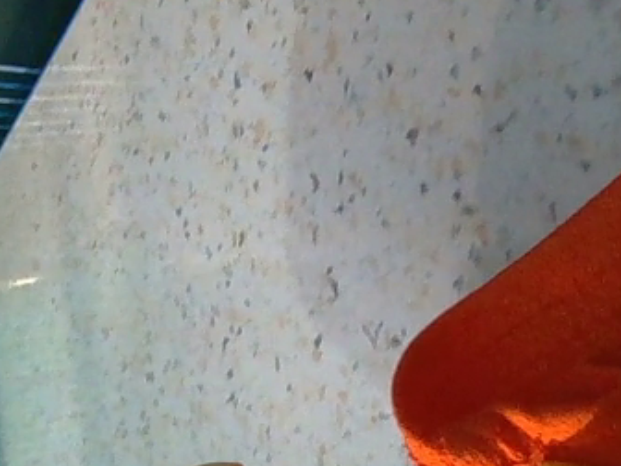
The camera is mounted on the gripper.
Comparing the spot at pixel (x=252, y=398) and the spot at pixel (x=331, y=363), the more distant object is the spot at pixel (x=252, y=398).
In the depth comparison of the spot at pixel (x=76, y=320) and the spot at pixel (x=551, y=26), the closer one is the spot at pixel (x=551, y=26).
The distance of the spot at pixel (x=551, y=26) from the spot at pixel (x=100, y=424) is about 0.233m.
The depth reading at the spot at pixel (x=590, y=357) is 0.082m.
